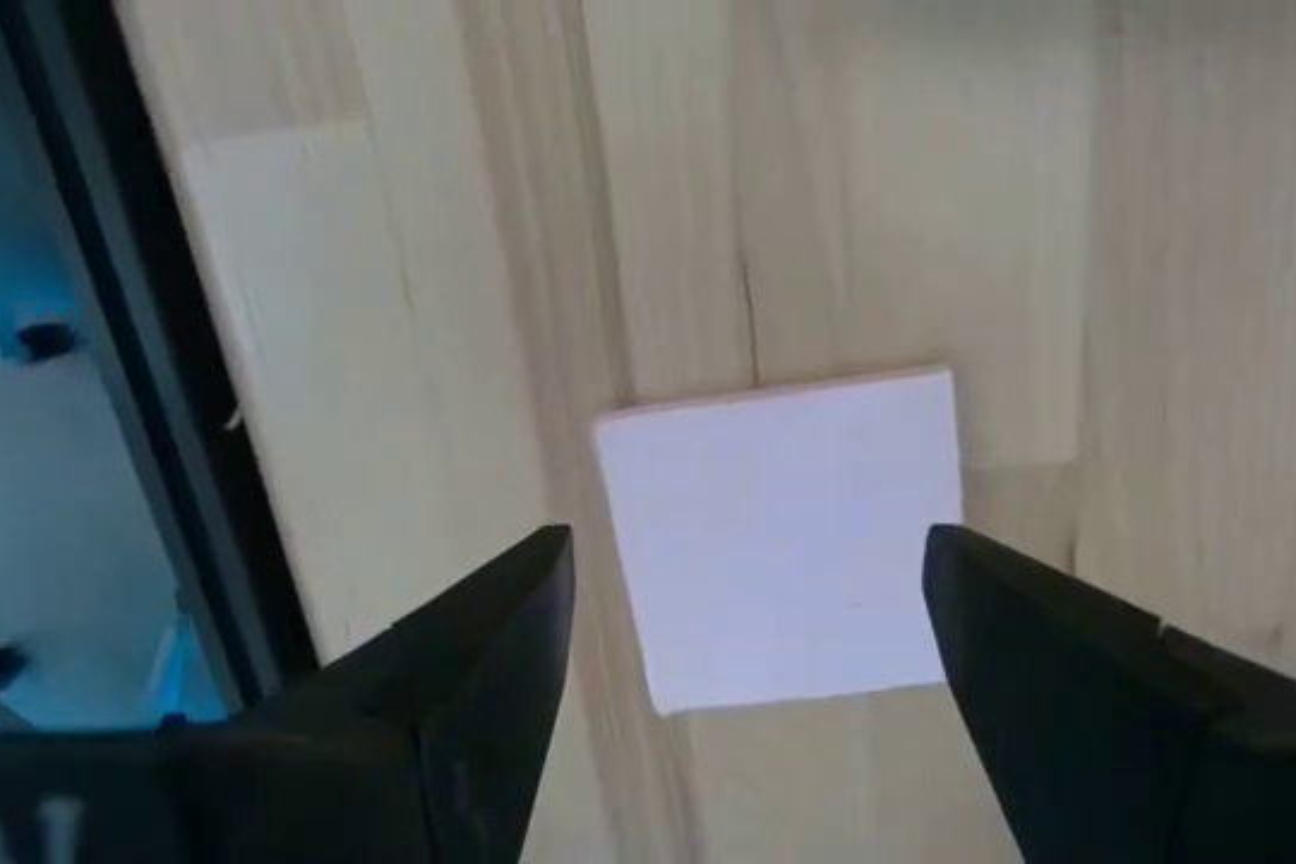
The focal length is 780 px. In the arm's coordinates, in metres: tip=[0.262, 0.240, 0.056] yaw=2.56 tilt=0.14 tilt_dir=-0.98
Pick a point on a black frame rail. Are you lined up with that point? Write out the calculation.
Black frame rail: at (128, 411)
Spot straight below the gripper: (774, 428)
Error right in the picture ≈ -0.149 m
Error up in the picture ≈ 0.001 m
Picture right, in the arm's axes = (cos(yaw), sin(yaw)) = (cos(2.56), sin(2.56)) = (-0.836, 0.549)
Picture up, in the arm's axes = (-sin(yaw), cos(yaw)) = (-0.549, -0.836)
Move = error right · picture right + error up · picture up = -0.149 · (-0.836, 0.549) + 0.001 · (-0.549, -0.836) = (0.124, -0.083) m
New position = tip + move = (0.262, 0.240) + (0.124, -0.083) = (0.386, 0.157) m
Length of the move = √(0.124² + (-0.083)²) = 0.149 m
Lined up (within 0.02 m)? 0.149 ≥ 0.02, so no
